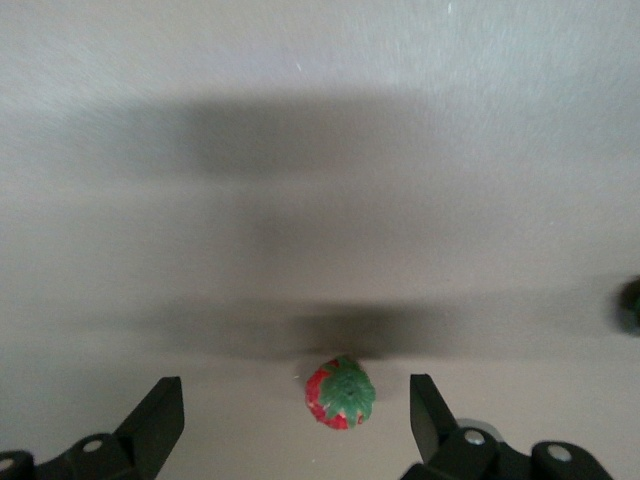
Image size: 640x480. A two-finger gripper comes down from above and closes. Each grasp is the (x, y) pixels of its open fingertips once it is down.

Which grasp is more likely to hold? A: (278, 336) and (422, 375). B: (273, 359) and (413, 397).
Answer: B

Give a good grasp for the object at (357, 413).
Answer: [[294, 337], [381, 424]]

